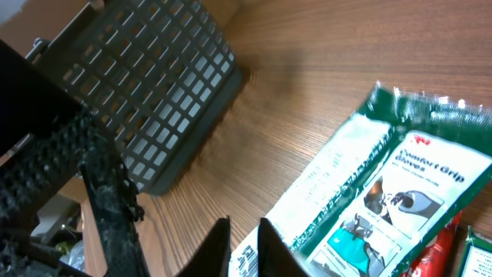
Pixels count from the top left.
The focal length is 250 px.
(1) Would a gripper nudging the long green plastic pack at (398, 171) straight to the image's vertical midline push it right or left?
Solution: Left.
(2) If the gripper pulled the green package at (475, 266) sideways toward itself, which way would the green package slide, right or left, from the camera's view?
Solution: Left.
